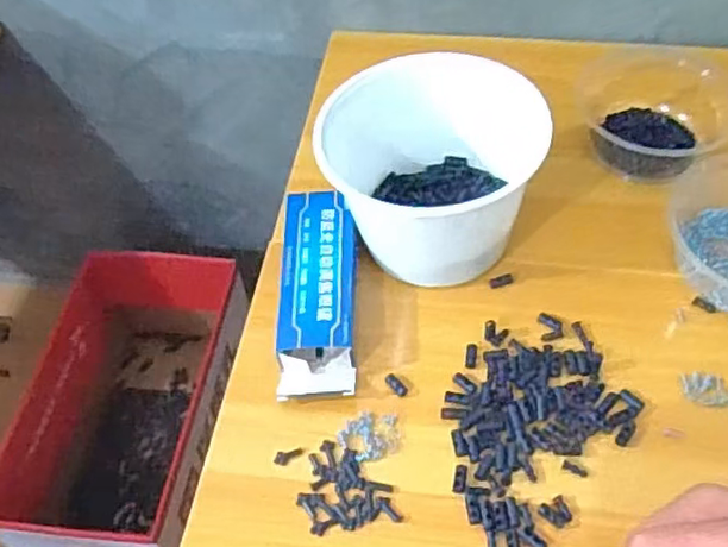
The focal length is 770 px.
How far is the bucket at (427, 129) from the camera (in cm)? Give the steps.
Edges: (312, 147), (551, 147)
True span ~ 18.6 cm
Span in pixels = 551 - 312 = 239 px
Depth = focal length * true span / span in pixels = 770 * 18.6 / 239 = 59.9 cm
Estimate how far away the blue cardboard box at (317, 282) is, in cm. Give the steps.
Edges: (317, 191), (315, 395)
True span ~ 15.7 cm
Span in pixels = sqrt((317 - 315)**2 + (395 - 191)**2) = 204 px
Depth = focal length * true span / span in pixels = 770 * 15.7 / 204 = 59.3 cm
